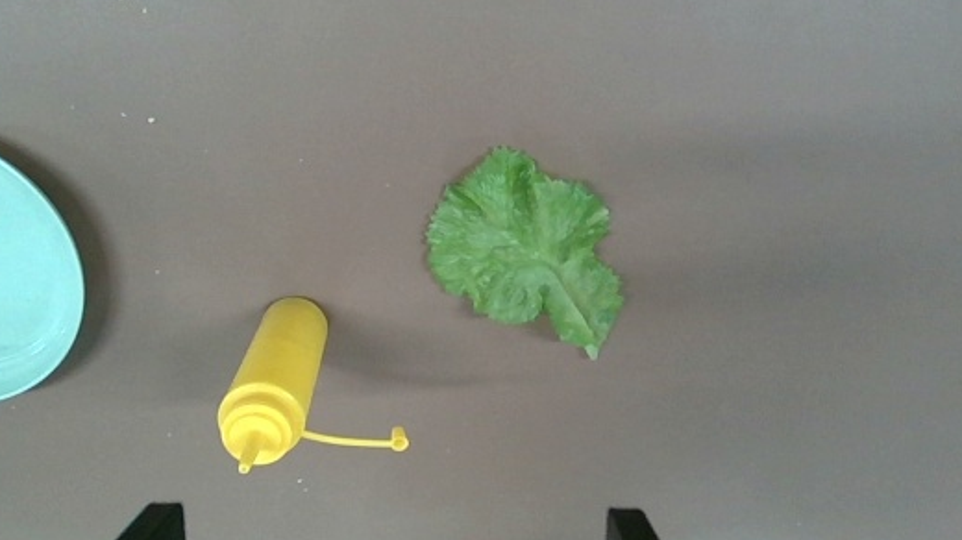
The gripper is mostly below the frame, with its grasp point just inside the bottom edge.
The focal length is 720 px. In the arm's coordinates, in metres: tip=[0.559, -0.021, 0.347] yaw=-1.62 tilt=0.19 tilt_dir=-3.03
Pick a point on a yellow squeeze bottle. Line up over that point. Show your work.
Yellow squeeze bottle: at (267, 400)
Where the gripper would land: (413, 199)
Error right in the picture ~ -0.079 m
Error up in the picture ~ -0.077 m
Picture right, in the arm's axes = (cos(yaw), sin(yaw)) = (cos(-1.62), sin(-1.62)) = (-0.049, -0.999)
Picture up, in the arm's axes = (-sin(yaw), cos(yaw)) = (0.999, -0.049)
Move = error right * picture right + error up * picture up = -0.079 * (-0.049, -0.999) + (-0.077) * (0.999, -0.049) = (-0.073, 0.083) m
Goal = tip + move = (0.559, -0.021) + (-0.073, 0.083) = (0.486, 0.062) m
Length of the move = sqrt((-0.073)**2 + 0.083**2) = 0.111 m
Already lined up (within 0.02 m)? 0.111 >= 0.02, so no
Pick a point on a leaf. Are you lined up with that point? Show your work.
Leaf: at (513, 233)
Where the gripper would land: (413, 199)
Error right in the picture ~ 0.068 m
Error up in the picture ~ -0.023 m
Picture right, in the arm's axes = (cos(yaw), sin(yaw)) = (cos(-1.62), sin(-1.62)) = (-0.049, -0.999)
Picture up, in the arm's axes = (-sin(yaw), cos(yaw)) = (0.999, -0.049)
Move = error right * picture right + error up * picture up = 0.068 * (-0.049, -0.999) + (-0.023) * (0.999, -0.049) = (-0.026, -0.067) m
Goal = tip + move = (0.559, -0.021) + (-0.026, -0.067) = (0.533, -0.088) m
Length of the move = sqrt((-0.026)**2 + (-0.067)**2) = 0.072 m
Lined up (within 0.02 m)? 0.072 >= 0.02, so no
